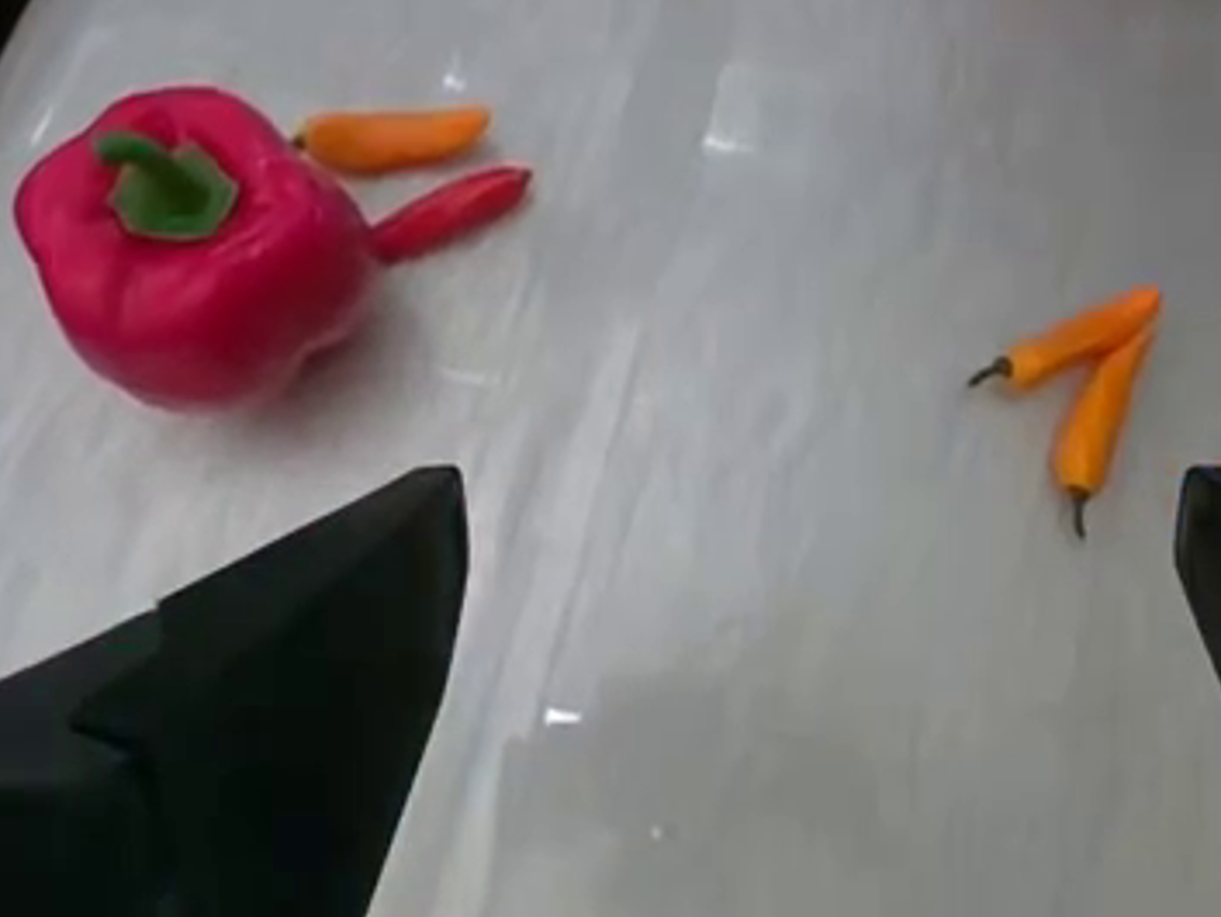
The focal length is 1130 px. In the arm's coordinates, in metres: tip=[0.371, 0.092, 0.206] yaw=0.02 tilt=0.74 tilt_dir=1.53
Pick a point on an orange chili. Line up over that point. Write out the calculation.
Orange chili: at (396, 140)
Going straight down, the gripper lands at: (720, 708)
Error right in the image ≈ -0.099 m
Error up in the image ≈ 0.161 m
Image right, in the arm's axes = (cos(yaw), sin(yaw)) = (cos(0.02), sin(0.02)) = (1.000, 0.020)
Image up, in the arm's axes = (-sin(yaw), cos(yaw)) = (-0.020, 1.000)
Move = error right · image right + error up · image up = -0.099 · (1.000, 0.020) + 0.161 · (-0.020, 1.000) = (-0.102, 0.159) m
Goal = tip + move = (0.371, 0.092) + (-0.102, 0.159) = (0.269, 0.251) m
Distance to move = √((-0.102)² + 0.159²) = 0.189 m
Lined up to begin with (within 0.02 m)? 0.189 ≥ 0.02, so no
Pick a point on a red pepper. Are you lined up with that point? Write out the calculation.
Red pepper: at (191, 247)
Going straight down, the gripper lands at: (720, 708)
Error right in the image ≈ -0.125 m
Error up in the image ≈ 0.094 m
Image right, in the arm's axes = (cos(yaw), sin(yaw)) = (cos(0.02), sin(0.02)) = (1.000, 0.020)
Image up, in the arm's axes = (-sin(yaw), cos(yaw)) = (-0.020, 1.000)
Move = error right · image right + error up · image up = -0.125 · (1.000, 0.020) + 0.094 · (-0.020, 1.000) = (-0.127, 0.091) m
Goal = tip + move = (0.371, 0.092) + (-0.127, 0.091) = (0.244, 0.183) m
Distance to move = √((-0.127)² + 0.091²) = 0.156 m
Lined up (within 0.02 m)? 0.156 ≥ 0.02, so no
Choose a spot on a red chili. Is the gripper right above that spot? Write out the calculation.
Red chili: at (451, 212)
Going straight down, the gripper lands at: (720, 708)
Error right in the image ≈ -0.080 m
Error up in the image ≈ 0.138 m
Image right, in the arm's axes = (cos(yaw), sin(yaw)) = (cos(0.02), sin(0.02)) = (1.000, 0.020)
Image up, in the arm's axes = (-sin(yaw), cos(yaw)) = (-0.020, 1.000)
Move = error right · image right + error up · image up = -0.080 · (1.000, 0.020) + 0.138 · (-0.020, 1.000) = (-0.083, 0.136) m
Goal = tip + move = (0.371, 0.092) + (-0.083, 0.136) = (0.288, 0.228) m
Distance to move = √((-0.083)² + 0.136²) = 0.159 m
Lined up (within 0.02 m)? 0.159 ≥ 0.02, so no
